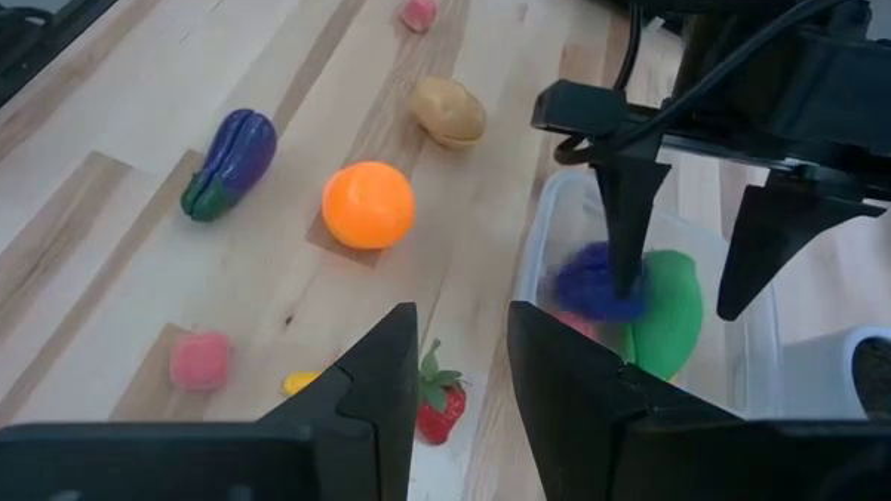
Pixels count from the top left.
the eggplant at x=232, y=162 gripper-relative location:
Left: 0.115 m / up: 0.000 m / forward: 0.169 m
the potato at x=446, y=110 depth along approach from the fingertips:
0.246 m
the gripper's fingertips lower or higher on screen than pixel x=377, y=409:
Higher
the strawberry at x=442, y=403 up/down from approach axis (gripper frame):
Down: 0.110 m
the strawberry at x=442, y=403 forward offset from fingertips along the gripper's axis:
0.103 m
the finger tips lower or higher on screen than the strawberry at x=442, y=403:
Higher
